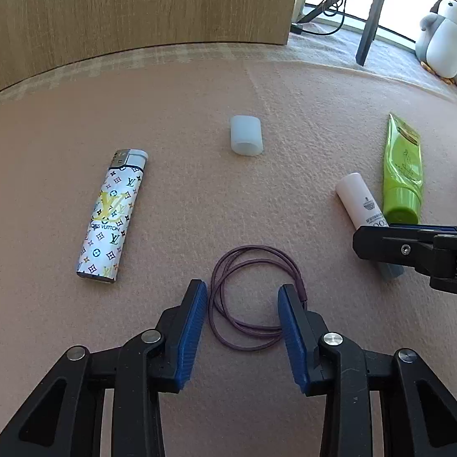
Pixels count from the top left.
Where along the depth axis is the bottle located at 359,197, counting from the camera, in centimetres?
About 15.4 centimetres
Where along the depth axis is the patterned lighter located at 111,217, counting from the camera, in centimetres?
About 12.5 centimetres
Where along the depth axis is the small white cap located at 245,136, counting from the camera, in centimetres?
About 16.3 centimetres
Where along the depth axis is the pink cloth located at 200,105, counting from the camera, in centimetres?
About 18.8 centimetres
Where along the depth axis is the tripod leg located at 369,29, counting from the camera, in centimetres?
About 25.2 centimetres
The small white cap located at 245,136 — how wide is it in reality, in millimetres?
About 22 millimetres
